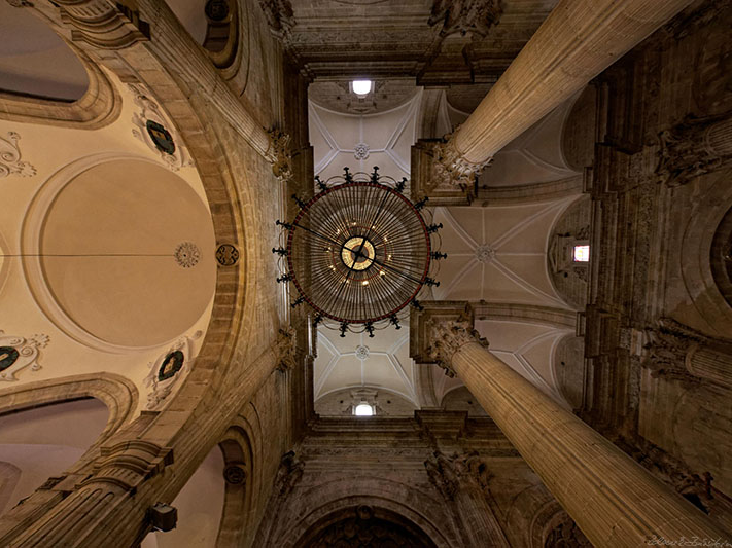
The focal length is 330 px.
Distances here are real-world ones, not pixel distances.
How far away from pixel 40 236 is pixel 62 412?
13.2 ft

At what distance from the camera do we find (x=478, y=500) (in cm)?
803

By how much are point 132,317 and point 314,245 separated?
518 centimetres

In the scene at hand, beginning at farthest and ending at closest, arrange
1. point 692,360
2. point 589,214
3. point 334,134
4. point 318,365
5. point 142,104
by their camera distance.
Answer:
point 318,365, point 334,134, point 589,214, point 692,360, point 142,104

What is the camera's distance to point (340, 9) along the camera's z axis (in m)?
7.64

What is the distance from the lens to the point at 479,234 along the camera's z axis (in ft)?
41.4

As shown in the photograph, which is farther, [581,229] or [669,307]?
[581,229]

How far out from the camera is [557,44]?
4.57 metres

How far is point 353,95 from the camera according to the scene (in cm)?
1149

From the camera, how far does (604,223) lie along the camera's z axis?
30.1 ft

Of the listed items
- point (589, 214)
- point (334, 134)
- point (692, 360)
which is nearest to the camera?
point (692, 360)

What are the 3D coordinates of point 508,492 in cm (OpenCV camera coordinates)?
(353, 548, 848)

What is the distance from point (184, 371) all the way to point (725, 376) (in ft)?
34.0

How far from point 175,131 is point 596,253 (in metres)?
10.6

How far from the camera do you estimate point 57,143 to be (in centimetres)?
625

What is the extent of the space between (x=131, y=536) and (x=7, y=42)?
295 inches

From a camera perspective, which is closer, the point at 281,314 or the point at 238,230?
the point at 238,230

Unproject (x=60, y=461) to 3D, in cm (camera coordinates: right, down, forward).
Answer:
(-745, 455, 779)

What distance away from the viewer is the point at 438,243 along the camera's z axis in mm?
12069

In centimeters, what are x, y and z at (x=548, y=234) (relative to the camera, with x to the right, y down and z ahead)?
(628, -136, 1180)

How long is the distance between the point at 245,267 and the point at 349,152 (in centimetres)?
793

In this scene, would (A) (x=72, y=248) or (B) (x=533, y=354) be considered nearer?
(A) (x=72, y=248)

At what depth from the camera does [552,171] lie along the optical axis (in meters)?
11.1
